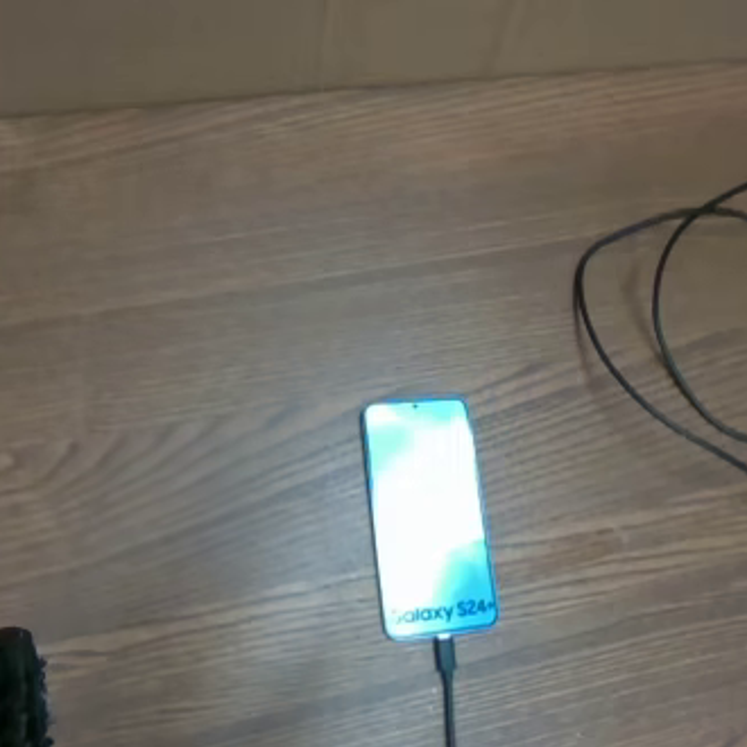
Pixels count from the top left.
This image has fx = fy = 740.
### The phone near 424,485 — real length in cm? Tell me briefly.
around 15.6 centimetres

### What would you say the width of the phone near 424,485 is in cm? Tell me briefly.
7.6 centimetres

### So how far away from us is the phone near 424,485 in this picture in cm? Tell me briefly.
I'd estimate 50.0 centimetres.

